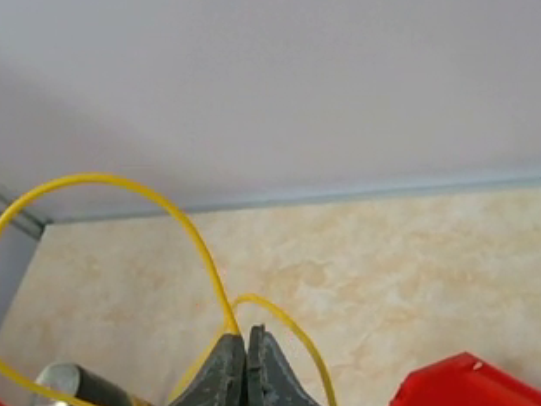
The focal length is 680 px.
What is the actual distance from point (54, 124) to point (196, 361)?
0.304 m

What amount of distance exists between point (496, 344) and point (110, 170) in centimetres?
48.5

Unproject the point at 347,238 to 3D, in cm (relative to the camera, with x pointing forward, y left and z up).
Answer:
(64.6, -7.3, -3.4)

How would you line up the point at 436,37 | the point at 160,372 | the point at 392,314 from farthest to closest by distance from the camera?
the point at 160,372, the point at 392,314, the point at 436,37

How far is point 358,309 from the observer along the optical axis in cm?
59.6

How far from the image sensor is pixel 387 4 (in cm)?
47.9

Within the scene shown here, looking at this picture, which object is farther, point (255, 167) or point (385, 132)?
point (255, 167)

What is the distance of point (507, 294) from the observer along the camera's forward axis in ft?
1.735

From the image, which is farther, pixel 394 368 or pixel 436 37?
pixel 394 368

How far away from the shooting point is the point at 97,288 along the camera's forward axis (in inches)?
31.88

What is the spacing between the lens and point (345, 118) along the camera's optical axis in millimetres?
598

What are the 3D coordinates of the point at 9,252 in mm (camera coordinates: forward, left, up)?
(946, 366, -70)

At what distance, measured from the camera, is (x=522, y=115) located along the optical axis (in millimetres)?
533

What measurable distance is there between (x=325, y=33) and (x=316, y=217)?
216mm

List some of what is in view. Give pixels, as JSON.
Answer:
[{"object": "yellow cable", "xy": [103, 179]}]

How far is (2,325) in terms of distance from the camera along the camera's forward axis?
2.859 feet

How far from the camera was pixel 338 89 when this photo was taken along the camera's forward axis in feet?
1.862

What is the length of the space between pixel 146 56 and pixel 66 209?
15.08 inches
